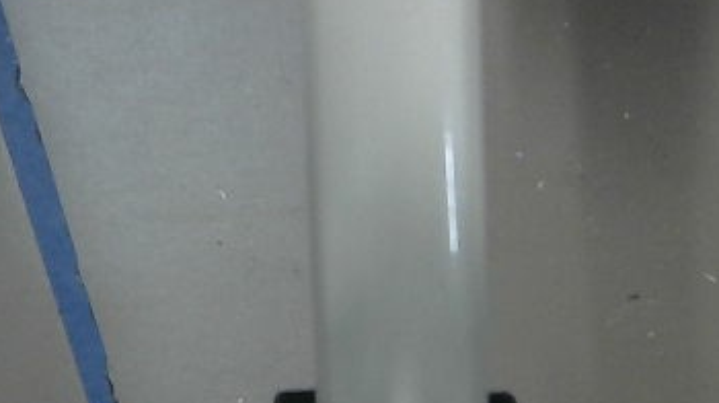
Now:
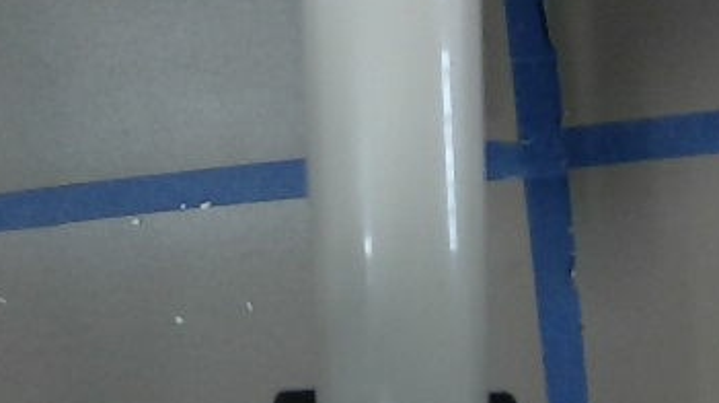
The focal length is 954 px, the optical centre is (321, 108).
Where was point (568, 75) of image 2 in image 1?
out of view
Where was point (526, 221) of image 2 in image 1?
out of view
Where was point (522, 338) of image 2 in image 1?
out of view
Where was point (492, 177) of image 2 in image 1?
out of view
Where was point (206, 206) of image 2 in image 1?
out of view
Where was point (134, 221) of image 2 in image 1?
out of view
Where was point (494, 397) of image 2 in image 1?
on the gripper
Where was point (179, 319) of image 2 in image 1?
out of view
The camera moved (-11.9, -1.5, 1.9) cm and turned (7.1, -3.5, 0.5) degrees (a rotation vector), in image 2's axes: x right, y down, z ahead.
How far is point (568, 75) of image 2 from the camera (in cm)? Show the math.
In image 1: out of view, so can't triangulate
Depth by eye ≈ 20.7 cm
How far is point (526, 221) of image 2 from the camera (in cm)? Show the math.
In image 1: out of view, so can't triangulate
Depth by eye ≈ 21.9 cm
